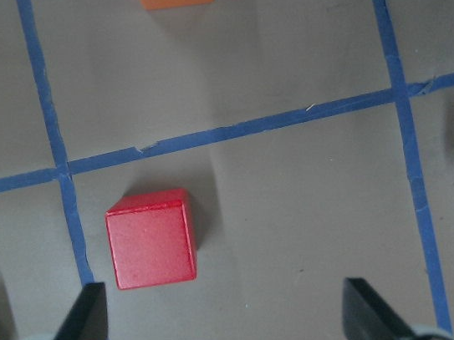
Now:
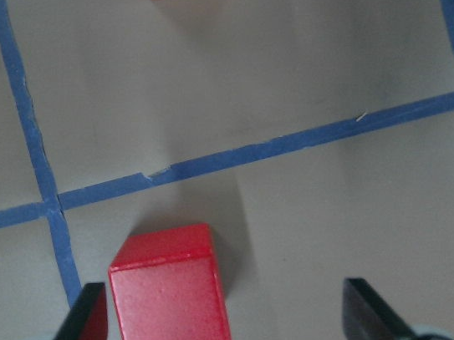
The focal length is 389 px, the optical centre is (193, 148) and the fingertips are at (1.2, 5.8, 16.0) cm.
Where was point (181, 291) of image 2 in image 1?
[158, 231]
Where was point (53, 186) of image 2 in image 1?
[65, 155]
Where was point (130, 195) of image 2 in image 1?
[124, 165]
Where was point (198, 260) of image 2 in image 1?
[172, 208]
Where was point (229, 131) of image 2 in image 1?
[205, 116]
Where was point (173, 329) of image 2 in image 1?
[152, 260]
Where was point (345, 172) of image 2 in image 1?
[296, 151]
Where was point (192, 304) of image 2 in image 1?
[167, 241]
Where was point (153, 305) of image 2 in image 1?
[138, 241]
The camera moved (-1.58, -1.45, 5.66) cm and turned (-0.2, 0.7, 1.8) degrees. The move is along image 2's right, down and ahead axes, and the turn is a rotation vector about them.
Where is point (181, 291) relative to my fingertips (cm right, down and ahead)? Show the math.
Match in image 1: (158, 231)
Lens distortion: small
With the camera's turn undone = (158, 231) rotated by (0.2, -0.7, -1.8) degrees = (156, 231)
Parallax in y = 231 - 291 = -60 px
Pixels from centre = 231 - 148 = 83 px
Depth = (focal length * move down - pixels from centre * move ahead) / parallax = (389 * (-1.45) - 83 * 5.66) / (-60) = (-564.05 - 469.78) / (-60) = -1033.83 / (-60) = 17.2 cm
Right of the camera = (x - centre x) * depth / focal length = (181 - 193) * 17.2 / 389 = -0.5 cm
Down from the camera = (y - centre y) * depth / focal length = (291 - 148) * 17.2 / 389 = 6.3 cm
Offset = (right, down, depth) - fingertips = (-0.5, 6.3, 17.2) - (1.2, 5.8, 16.0) = (-1.7, 0.5, 1.2) cm
If I closed now, would that point be between the fingertips? maybe
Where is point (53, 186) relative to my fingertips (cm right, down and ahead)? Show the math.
Match in image 1: (65, 155)
Lens distortion: small
With the camera's turn undone = (65, 155) rotated by (0.2, -0.7, -1.8) degrees = (60, 158)
Parallax in y = 158 - 186 = -28 px
Pixels from centre = 158 - 148 = 10 px
Depth = (focal length * move down - pixels from centre * move ahead) / parallax = (389 * (-1.45) - 10 * 5.66) / (-28) = (-564.05 - 56.6) / (-28) = -620.65 / (-28) = 22.2 cm
Right of the camera = (x - centre x) * depth / focal length = (53 - 193) * 22.2 / 389 = -8.0 cm
Down from the camera = (y - centre y) * depth / focal length = (186 - 148) * 22.2 / 389 = 2.2 cm
Offset = (right, down, depth) - fingertips = (-8.0, 2.2, 22.2) - (1.2, 5.8, 16.0) = (-9.2, -3.6, 6.2) cm
If I closed now, would that point be between the fingertips? no
